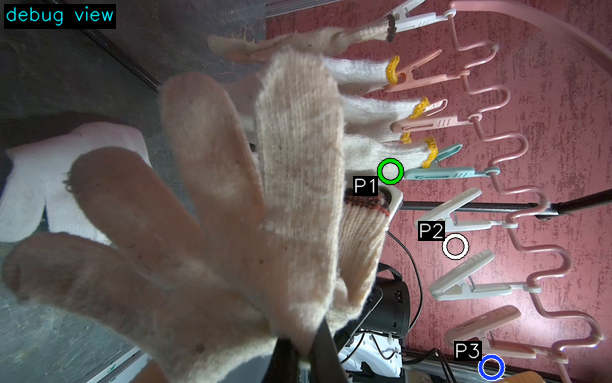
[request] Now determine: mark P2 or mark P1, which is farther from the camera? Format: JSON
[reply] {"value": "mark P2"}
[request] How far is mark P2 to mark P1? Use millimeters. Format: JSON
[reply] {"value_mm": 539}
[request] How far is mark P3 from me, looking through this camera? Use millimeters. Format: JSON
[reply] {"value_mm": 591}
